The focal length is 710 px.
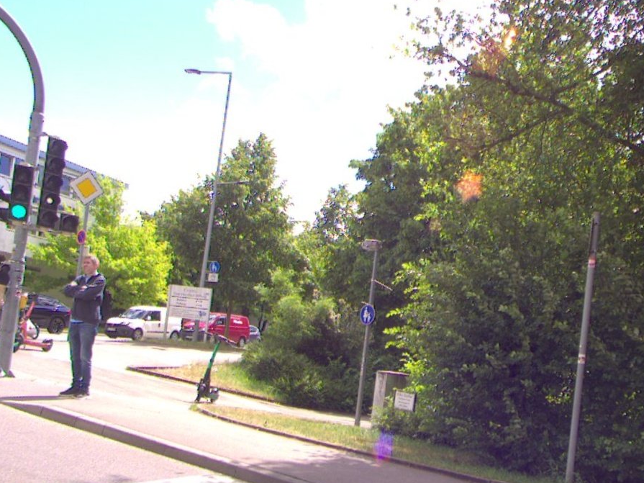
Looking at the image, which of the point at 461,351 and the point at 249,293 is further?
the point at 249,293

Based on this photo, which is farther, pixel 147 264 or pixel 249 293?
pixel 147 264

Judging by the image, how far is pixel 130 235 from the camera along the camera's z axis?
162 ft

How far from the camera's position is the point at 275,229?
2864 cm

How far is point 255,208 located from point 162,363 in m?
10.5

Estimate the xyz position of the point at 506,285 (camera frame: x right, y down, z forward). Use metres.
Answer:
(2.45, 0.54, 9.17)

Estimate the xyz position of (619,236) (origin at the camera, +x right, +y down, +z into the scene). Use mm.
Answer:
(3732, -77, 8621)

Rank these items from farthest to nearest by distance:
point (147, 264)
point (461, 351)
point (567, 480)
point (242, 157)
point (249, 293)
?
1. point (147, 264)
2. point (242, 157)
3. point (249, 293)
4. point (461, 351)
5. point (567, 480)

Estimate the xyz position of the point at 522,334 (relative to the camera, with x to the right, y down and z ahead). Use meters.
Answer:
(2.47, 1.09, 8.48)

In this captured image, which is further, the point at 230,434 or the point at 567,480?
the point at 230,434

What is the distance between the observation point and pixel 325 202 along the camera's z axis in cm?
3797

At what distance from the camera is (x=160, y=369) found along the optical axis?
1828cm

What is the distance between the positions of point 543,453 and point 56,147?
27.5ft

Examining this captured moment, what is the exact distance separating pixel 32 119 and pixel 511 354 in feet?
26.2

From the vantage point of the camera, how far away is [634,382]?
26.0 ft

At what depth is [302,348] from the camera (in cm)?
2204

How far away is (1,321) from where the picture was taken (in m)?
10.8

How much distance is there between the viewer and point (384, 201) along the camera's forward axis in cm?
2548

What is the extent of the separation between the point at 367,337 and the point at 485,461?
1560 cm

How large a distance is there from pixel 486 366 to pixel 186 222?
20273mm

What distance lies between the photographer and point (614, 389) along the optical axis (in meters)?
8.14

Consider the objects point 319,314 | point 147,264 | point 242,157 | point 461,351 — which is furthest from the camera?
point 147,264

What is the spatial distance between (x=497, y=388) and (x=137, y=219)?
146ft
